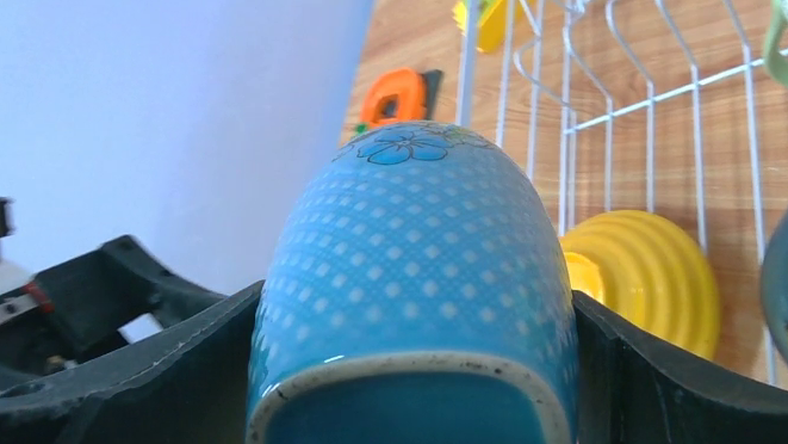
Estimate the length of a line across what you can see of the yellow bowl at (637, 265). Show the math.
True size ≈ 8.9 cm
Edges: (576, 228), (719, 312)
Size in the image = √((719 - 576)² + (312 - 228)²) = 166 px
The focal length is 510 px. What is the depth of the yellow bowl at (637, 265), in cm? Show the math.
Distance from the camera = focal length × true size / size in the image = 510 × 8.9 / 166 = 27.3 cm
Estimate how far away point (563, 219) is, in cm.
39.5
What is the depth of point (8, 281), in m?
0.275
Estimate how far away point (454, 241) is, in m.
0.096
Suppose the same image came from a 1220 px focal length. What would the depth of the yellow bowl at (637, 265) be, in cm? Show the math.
Distance from the camera = focal length × true size / size in the image = 1220 × 8.9 / 166 = 65.4 cm
